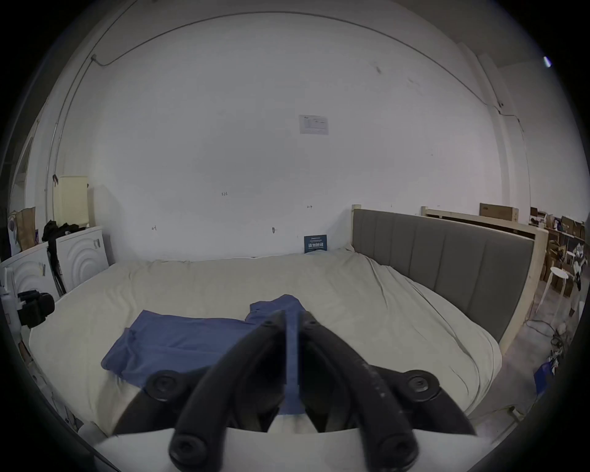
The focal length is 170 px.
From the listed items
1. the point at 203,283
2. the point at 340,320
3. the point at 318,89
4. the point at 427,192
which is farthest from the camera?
the point at 427,192

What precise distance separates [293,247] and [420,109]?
1980 millimetres

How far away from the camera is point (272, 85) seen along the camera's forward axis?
101.9 centimetres

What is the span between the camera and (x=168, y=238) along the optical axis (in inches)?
44.21

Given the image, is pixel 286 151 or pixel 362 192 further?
pixel 362 192

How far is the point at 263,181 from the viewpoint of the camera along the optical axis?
116.8 cm

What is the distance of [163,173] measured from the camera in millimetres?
1030

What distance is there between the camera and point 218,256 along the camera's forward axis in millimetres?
1210

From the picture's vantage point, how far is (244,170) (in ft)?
3.720

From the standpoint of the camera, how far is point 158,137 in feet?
3.136

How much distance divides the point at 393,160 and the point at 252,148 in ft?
3.850

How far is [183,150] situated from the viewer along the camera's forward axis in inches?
40.33

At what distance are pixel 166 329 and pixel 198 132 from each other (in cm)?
127.2

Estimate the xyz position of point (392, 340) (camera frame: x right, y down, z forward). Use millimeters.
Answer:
(271, 287, 380)

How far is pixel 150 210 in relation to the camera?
3.478 ft

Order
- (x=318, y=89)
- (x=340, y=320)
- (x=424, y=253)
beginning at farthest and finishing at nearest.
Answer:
(x=318, y=89) > (x=424, y=253) > (x=340, y=320)

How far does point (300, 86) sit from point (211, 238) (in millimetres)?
1379

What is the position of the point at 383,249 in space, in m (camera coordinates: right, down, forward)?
(0.461, 0.065, 0.830)

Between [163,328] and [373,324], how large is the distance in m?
0.667

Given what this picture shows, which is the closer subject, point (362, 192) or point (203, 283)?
point (203, 283)

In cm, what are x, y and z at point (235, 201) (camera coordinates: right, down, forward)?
(-41.8, -24.4, 116.4)

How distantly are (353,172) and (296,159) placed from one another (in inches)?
17.73

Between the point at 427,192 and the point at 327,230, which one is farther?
the point at 427,192
